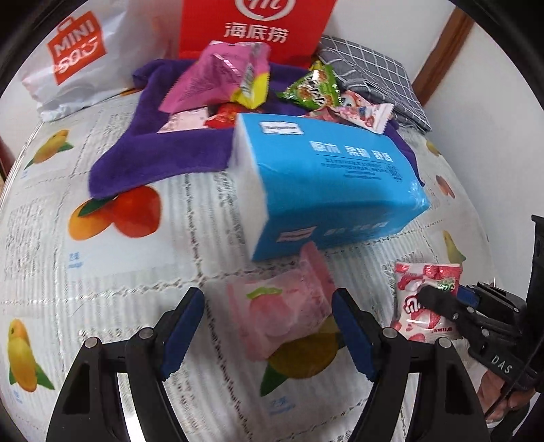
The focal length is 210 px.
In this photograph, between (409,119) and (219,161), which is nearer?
(219,161)

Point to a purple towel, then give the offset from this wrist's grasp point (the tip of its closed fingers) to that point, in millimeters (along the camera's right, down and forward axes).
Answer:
(150,150), offset (-89, -100, 0)

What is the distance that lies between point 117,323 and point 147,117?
171 mm

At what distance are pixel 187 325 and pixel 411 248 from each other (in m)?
0.22

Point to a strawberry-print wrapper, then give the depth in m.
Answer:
[364,114], 0.166 m

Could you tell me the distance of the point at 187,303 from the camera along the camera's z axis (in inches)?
3.75

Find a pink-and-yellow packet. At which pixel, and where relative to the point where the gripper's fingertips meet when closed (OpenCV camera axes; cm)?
(221, 75), offset (-4.1, -17.6, 1.0)

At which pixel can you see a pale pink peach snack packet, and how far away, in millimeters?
[282,313], 105 millimeters

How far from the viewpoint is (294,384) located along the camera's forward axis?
0.352 feet

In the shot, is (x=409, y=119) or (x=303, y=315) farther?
(x=409, y=119)

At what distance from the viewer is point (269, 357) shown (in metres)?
0.11

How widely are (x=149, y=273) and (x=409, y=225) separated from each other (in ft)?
0.84

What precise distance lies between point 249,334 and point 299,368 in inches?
1.69

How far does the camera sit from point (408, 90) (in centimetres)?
36.8

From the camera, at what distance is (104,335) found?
0.299 feet

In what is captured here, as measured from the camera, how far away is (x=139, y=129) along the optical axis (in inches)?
5.16

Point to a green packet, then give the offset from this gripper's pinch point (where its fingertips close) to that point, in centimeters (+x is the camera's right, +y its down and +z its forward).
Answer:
(315,87), offset (6.0, -22.5, 8.2)

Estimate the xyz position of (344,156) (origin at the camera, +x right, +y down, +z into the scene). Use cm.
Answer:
(5.0, -5.2, 12.3)

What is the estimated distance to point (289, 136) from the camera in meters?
0.12

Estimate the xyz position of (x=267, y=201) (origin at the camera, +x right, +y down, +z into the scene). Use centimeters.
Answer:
(-0.1, -1.7, 9.8)

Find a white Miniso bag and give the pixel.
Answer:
(75, 51)

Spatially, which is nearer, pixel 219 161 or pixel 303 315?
pixel 303 315

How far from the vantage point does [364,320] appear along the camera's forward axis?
3.20 inches
